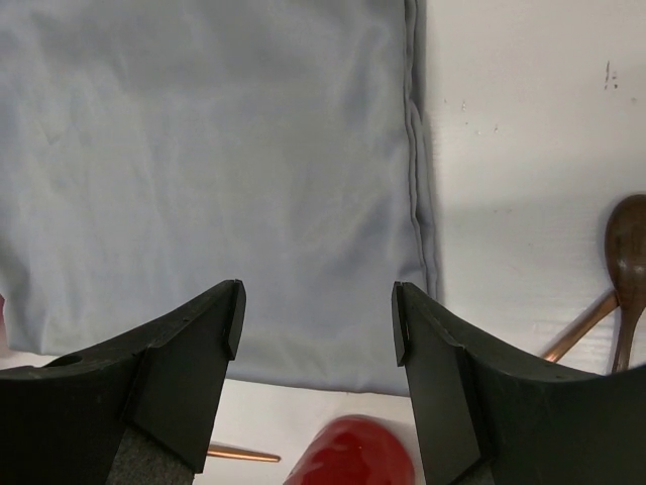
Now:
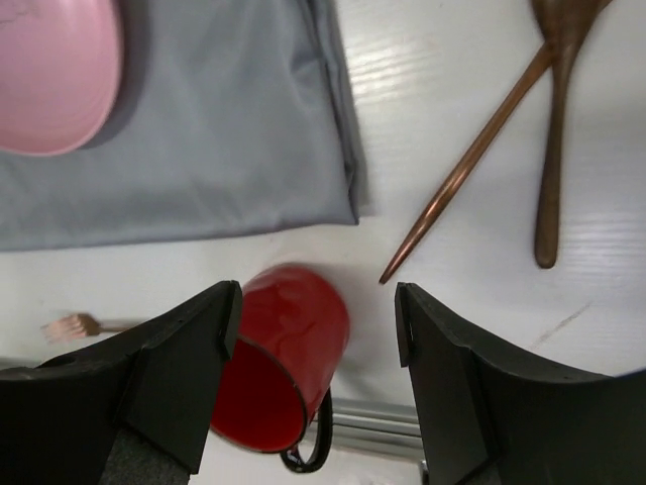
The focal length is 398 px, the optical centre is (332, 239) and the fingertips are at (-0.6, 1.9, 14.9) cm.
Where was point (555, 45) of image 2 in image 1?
[627, 299]
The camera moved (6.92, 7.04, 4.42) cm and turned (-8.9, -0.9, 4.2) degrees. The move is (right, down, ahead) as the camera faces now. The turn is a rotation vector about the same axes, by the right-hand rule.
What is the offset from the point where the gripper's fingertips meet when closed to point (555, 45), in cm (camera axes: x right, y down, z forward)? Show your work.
Match in image 1: (627, 299)
Lens distortion: small
With the camera's turn undone = (627, 299) rotated by (8.9, 0.9, -4.2) degrees = (636, 215)
Parallax in y = 215 - 45 = 170 px
Pixels from centre = 215 - 239 = -24 px
Depth = (focal length * move down - pixels from centre * move ahead) / parallax = (398 * 7.04 - (-24) * 4.42) / 170 = (2801.92 - (-106.08)) / 170 = 2908 / 170 = 17.1 cm
Right of the camera ~ 9.8 cm
Down from the camera ~ -8.4 cm
From the fingertips = (right, down, depth) - fingertips = (9.8, -8.4, 17.1) - (-0.6, 1.9, 14.9) = (10.4, -10.3, 2.2) cm
Between the fingers? no
